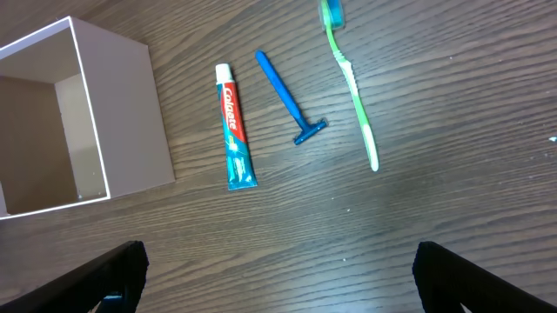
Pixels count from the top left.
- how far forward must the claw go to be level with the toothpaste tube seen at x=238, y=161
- Looks like 22.5 centimetres.
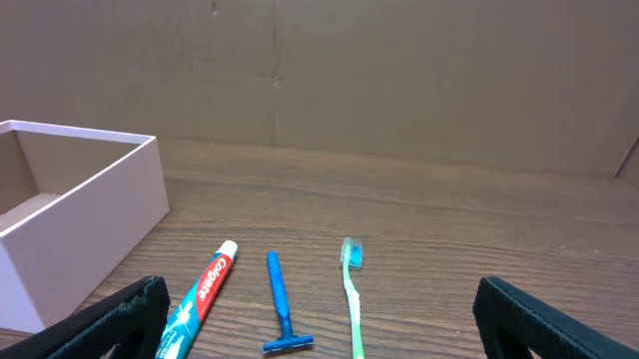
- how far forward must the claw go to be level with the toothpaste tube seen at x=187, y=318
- Looks like 12.1 centimetres.
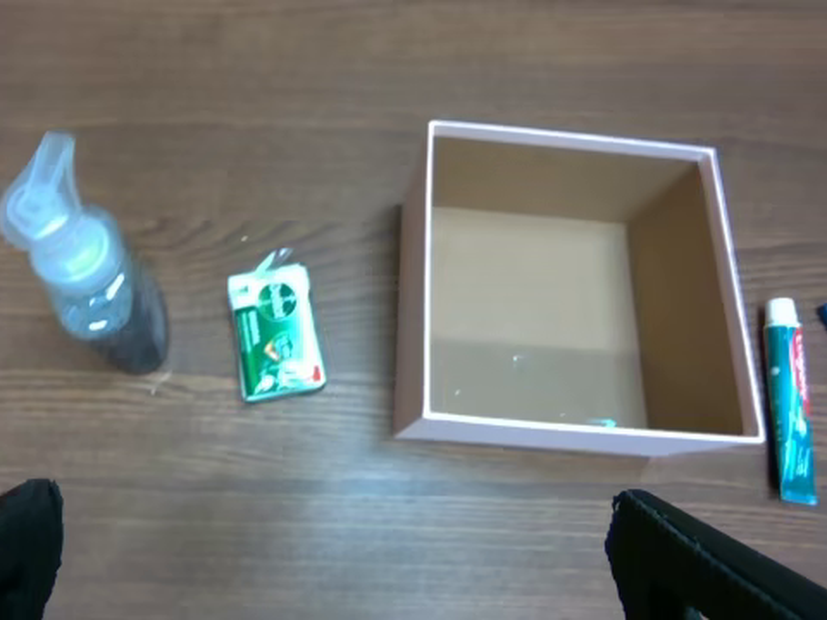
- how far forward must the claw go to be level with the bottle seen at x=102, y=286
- Looks like 19.6 centimetres.
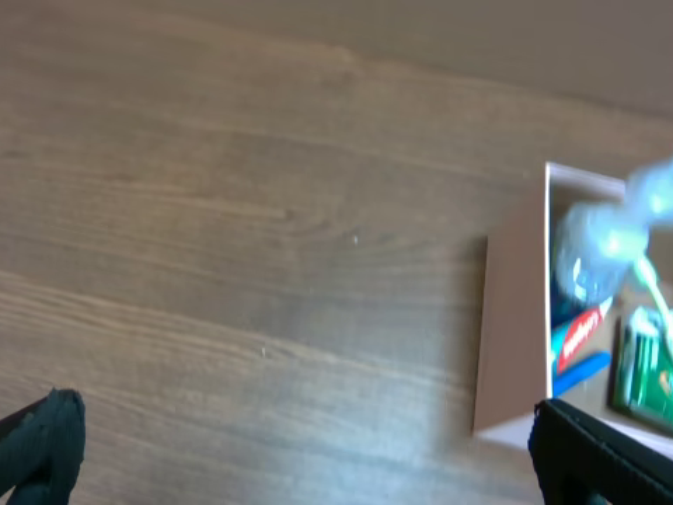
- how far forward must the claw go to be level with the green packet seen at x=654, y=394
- Looks like 18.9 centimetres.
